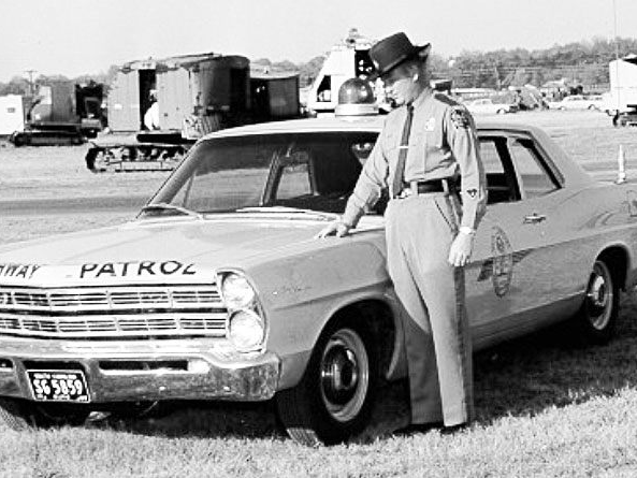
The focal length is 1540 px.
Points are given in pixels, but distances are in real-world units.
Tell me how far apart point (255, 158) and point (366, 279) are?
5.02 ft

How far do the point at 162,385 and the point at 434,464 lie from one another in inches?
45.6

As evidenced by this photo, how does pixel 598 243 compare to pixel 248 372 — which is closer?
pixel 248 372

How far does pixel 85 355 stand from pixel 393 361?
1464 mm

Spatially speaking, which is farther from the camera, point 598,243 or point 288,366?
point 598,243

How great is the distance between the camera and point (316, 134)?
798 cm

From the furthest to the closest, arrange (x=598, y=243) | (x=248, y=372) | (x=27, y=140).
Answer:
(x=27, y=140) → (x=598, y=243) → (x=248, y=372)

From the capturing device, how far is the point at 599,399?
24.7 feet

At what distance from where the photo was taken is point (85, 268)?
6.59m

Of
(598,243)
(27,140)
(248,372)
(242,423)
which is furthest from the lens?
(27,140)

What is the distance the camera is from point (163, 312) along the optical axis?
6.43m

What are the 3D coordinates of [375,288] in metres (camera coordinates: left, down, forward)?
(-0.25, 0.22, 6.93)

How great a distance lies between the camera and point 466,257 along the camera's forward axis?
673 centimetres

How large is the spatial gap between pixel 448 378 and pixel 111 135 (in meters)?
34.9

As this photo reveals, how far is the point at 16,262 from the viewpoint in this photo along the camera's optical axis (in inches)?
270

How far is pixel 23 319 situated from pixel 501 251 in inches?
98.0

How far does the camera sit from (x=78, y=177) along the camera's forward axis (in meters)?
38.0

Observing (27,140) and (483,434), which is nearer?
(483,434)

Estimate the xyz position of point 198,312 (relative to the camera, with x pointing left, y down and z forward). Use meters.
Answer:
(0.50, 0.30, 6.40)

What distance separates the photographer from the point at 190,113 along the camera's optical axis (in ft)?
133

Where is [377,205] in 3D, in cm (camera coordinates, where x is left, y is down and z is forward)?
(-29, -16, 751)

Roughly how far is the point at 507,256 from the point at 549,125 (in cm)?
5193

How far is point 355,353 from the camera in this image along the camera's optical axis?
271 inches
